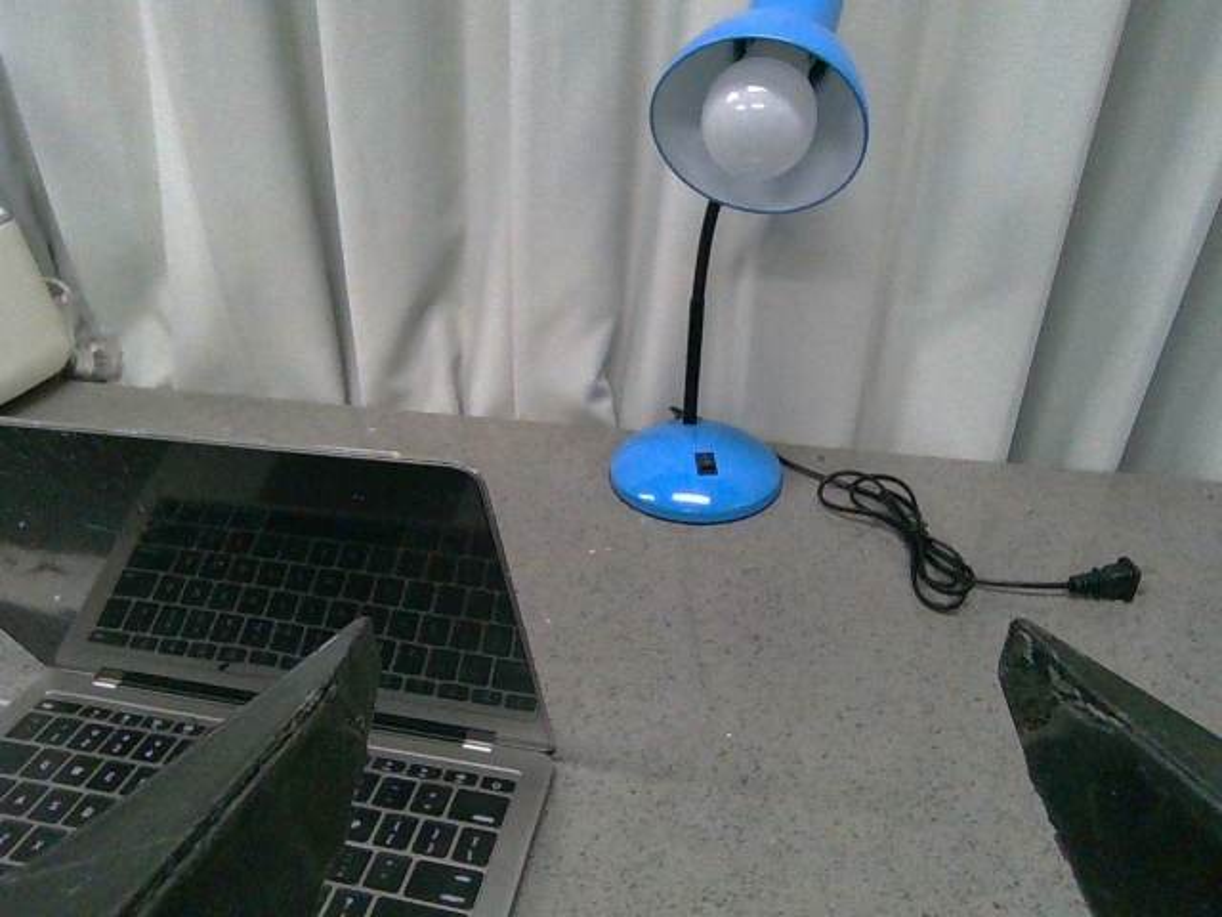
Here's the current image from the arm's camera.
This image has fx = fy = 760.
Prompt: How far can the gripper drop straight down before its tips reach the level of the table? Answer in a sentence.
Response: The fingertips are 0.257 metres off the table.

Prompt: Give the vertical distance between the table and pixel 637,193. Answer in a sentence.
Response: Pixel 637,193 is 0.209 metres above the table.

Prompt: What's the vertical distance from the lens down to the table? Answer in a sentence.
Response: The camera is 0.327 metres above the table.

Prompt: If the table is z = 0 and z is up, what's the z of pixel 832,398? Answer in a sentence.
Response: Relative to the table, the height of pixel 832,398 is 0.047 metres.

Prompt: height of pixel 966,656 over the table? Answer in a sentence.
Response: Pixel 966,656 is 0.000 metres above the table.

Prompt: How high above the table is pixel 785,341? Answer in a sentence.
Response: Measured up from the table, pixel 785,341 is at 0.097 metres.

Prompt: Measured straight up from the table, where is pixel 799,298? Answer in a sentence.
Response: Pixel 799,298 is 0.135 metres above the table.

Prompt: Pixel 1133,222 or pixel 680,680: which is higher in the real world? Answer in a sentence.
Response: Of pixel 1133,222 and pixel 680,680, pixel 1133,222 is higher.

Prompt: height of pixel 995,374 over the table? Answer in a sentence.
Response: Measured up from the table, pixel 995,374 is at 0.080 metres.

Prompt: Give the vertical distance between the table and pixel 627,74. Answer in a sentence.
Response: Pixel 627,74 is 0.296 metres above the table.

